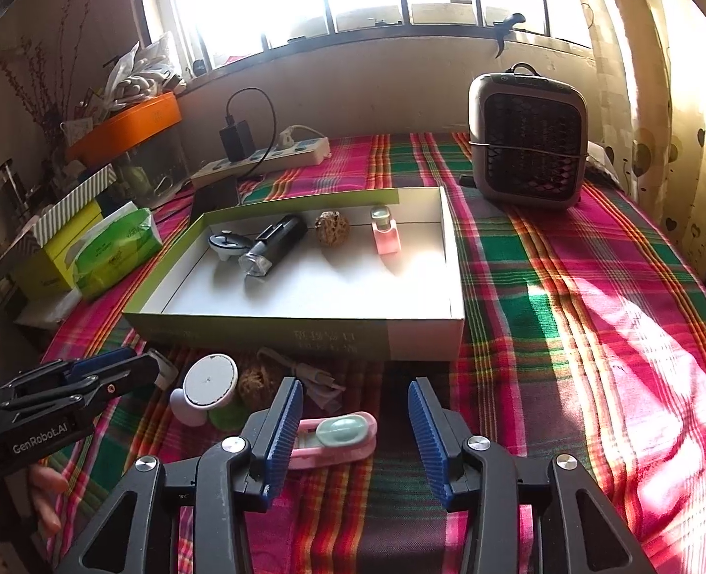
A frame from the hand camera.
| distance from camera to the pink clip @ x=334, y=439 | 11.7 cm |
| the surface at x=202, y=107 depth value | 52.9 cm |
| the surface at x=186, y=87 z distance from camera | 50.3 cm |
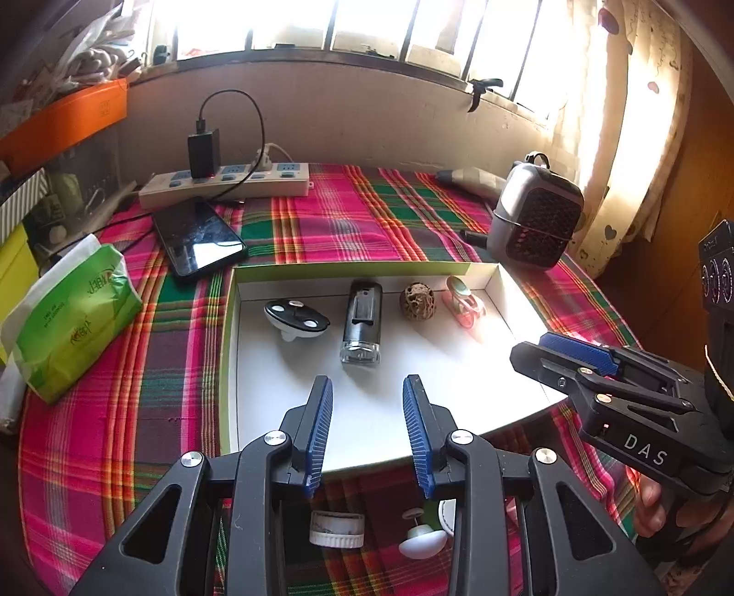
| distance from camera to the power strip @ x=225, y=186 | 31.1 cm |
| the white cap @ x=335, y=527 depth value | 10.2 cm |
| the brown wrinkled ball @ x=418, y=298 z distance from camera | 21.5 cm |
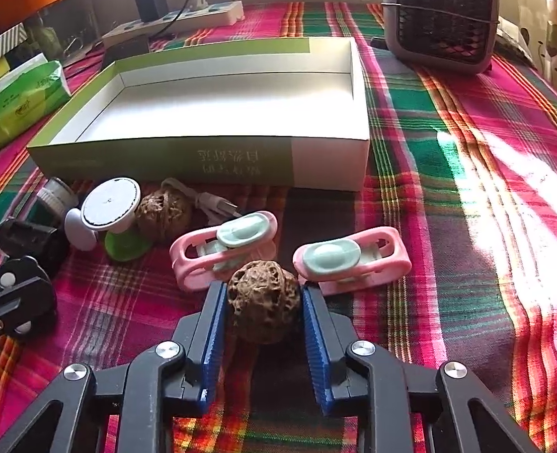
| distance from camera to the surface at x=476, y=13 | 18.8 cm |
| the wrinkled walnut @ x=263, y=300 depth value | 10.6 cm |
| the surface at x=251, y=65 z distance from camera | 25.1 cm |
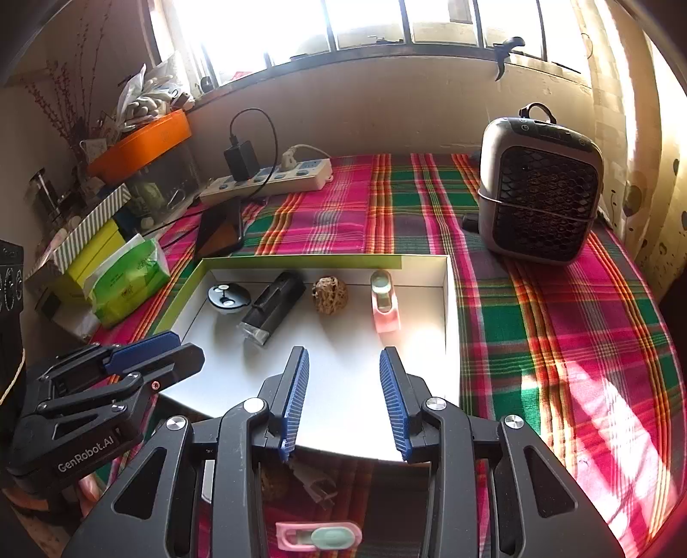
| distance from camera to the disc @ x=228, y=296 | 22.8 cm |
| the grey heater @ x=539, y=198 depth value | 16.2 cm |
| the surface at x=511, y=421 z distance from camera | 6.4 cm |
